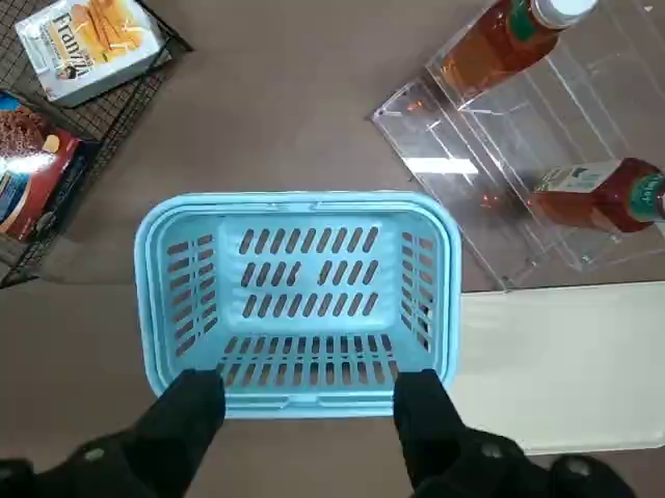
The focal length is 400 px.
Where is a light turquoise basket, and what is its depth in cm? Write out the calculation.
Pixel: (301, 405)
Opposite edges: (137, 306), (460, 304)
Size in pixels = √((460 - 137)² + (306 - 304)²) = 323 px
Physical size ≈ 32.1 cm
Depth = focal length · physical size / size in pixels = 400 · 32.1 / 323 = 39.8 cm
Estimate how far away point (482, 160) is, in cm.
55.5
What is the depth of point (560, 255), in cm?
57.7
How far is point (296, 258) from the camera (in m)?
0.572
